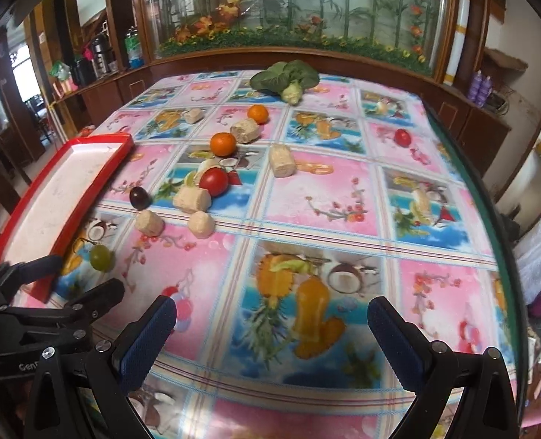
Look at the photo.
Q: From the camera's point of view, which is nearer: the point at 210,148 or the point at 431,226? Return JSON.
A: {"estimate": "point at 431,226"}
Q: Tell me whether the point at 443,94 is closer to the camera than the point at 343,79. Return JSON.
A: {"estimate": false}
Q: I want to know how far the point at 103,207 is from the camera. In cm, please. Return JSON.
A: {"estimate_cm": 24.9}
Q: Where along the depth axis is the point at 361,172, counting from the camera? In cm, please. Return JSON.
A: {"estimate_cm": 28.1}
